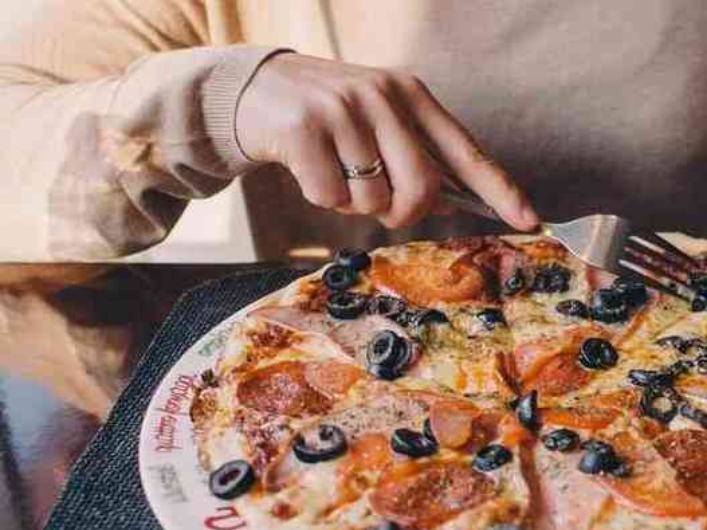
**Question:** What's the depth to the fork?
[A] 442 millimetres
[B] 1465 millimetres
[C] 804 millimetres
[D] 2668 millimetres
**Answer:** [C] 804 millimetres

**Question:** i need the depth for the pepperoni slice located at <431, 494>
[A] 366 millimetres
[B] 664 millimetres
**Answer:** [B] 664 millimetres

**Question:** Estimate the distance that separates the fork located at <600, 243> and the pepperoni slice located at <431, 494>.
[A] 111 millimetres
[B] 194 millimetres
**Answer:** [B] 194 millimetres

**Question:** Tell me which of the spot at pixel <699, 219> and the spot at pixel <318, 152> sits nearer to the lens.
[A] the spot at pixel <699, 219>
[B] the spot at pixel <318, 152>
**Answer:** [B] the spot at pixel <318, 152>

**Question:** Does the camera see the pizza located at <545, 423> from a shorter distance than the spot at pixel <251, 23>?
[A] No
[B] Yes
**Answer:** [B] Yes

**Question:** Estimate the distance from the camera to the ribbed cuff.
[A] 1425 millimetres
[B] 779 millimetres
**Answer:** [B] 779 millimetres

